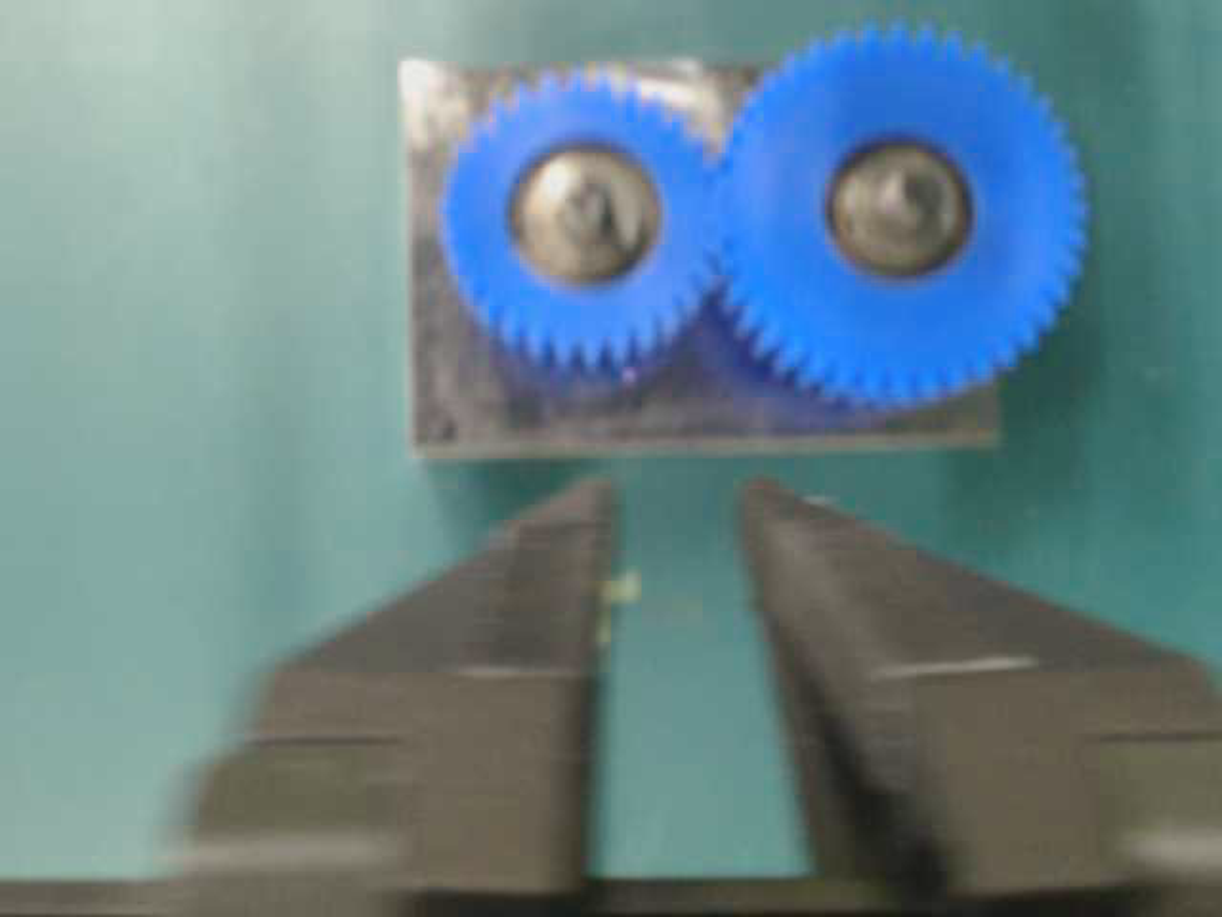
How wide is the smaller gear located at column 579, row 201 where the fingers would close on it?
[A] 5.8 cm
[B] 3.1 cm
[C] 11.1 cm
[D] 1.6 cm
[A]
